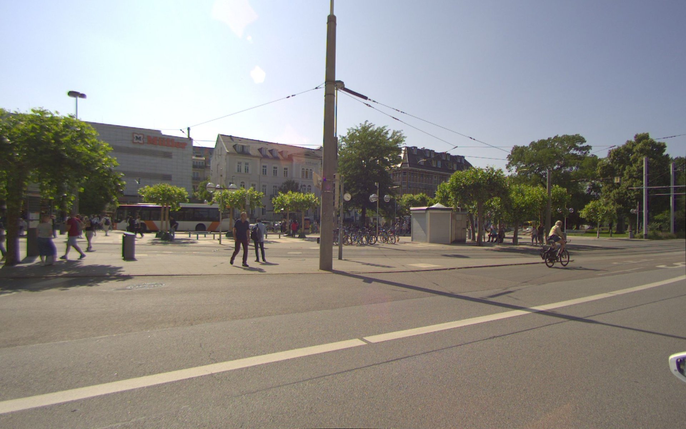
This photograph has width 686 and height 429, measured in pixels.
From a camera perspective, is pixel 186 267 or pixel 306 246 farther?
pixel 306 246

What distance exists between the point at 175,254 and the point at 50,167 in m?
5.57

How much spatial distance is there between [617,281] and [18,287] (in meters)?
15.1

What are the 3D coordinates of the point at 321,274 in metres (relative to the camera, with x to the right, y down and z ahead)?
(-0.71, 1.64, 10.44)

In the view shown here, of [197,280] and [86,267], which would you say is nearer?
[197,280]

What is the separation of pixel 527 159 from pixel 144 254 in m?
76.3

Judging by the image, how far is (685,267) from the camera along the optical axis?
13.6 m

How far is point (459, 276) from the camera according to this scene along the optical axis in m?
10.5

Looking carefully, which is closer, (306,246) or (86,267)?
(86,267)

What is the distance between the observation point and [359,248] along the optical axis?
67.9ft

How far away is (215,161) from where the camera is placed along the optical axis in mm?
73254

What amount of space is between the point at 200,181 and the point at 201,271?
75.5 meters

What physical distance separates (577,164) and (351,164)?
2024 inches

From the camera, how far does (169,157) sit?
60.3 meters

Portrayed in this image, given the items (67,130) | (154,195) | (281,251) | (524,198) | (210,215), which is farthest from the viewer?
(210,215)

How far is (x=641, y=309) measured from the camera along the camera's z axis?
6.68 meters

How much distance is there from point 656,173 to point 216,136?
77.1 m

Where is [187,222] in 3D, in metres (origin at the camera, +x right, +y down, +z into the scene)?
(-17.20, 0.57, 38.30)

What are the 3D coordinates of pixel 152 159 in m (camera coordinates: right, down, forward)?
(-32.29, -9.21, 58.75)

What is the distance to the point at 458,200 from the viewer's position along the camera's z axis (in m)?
24.9

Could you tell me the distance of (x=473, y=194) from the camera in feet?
80.3

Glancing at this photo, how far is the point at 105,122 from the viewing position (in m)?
62.8

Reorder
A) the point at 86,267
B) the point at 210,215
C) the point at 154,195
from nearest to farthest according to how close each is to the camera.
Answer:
the point at 86,267 → the point at 154,195 → the point at 210,215
